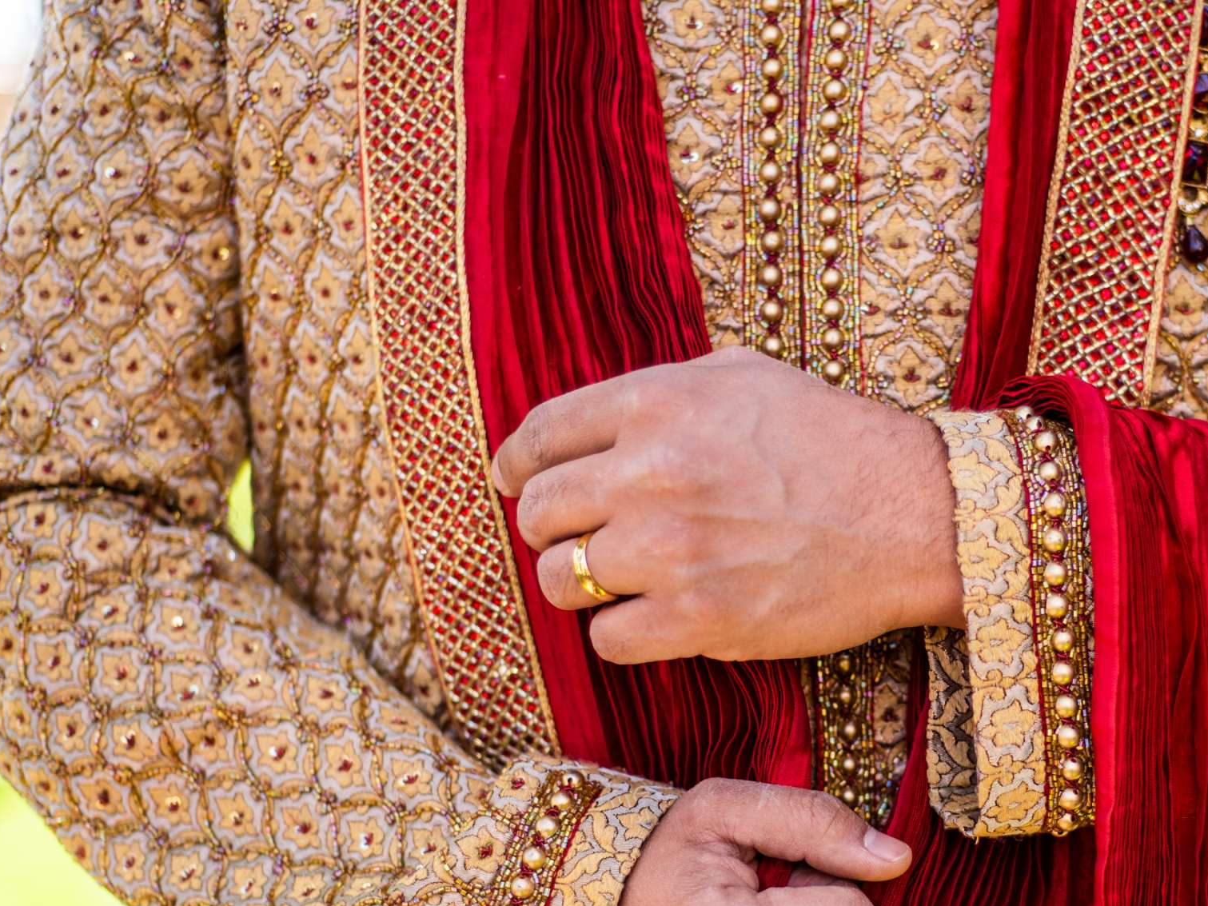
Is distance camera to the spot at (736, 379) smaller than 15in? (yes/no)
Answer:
no
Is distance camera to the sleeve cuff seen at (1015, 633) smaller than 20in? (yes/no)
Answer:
no
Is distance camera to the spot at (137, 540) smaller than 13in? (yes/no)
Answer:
no
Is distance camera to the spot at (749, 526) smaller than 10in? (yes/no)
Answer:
no
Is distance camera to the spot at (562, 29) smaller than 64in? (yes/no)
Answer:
yes
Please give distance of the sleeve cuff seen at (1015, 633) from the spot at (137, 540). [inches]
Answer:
roughly 11.4in
